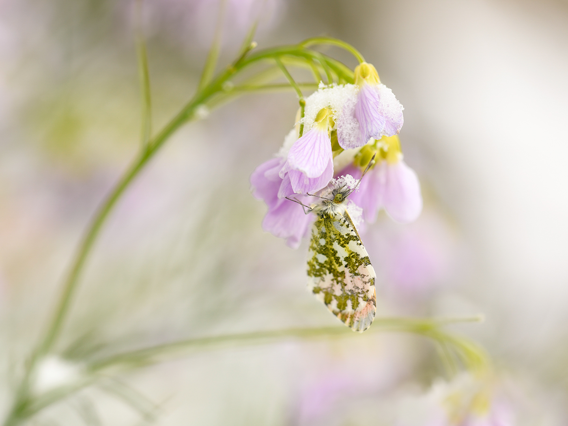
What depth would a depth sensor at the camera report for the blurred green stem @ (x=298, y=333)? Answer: Somewhere near 99mm.
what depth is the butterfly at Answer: The camera is 78mm from the butterfly.
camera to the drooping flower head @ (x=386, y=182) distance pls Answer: Around 85mm.
